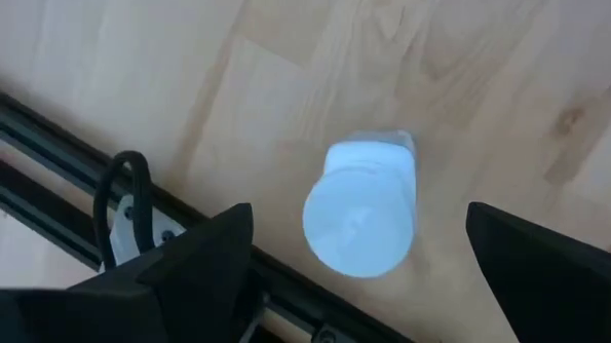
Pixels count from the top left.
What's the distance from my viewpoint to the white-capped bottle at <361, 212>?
11.0 cm
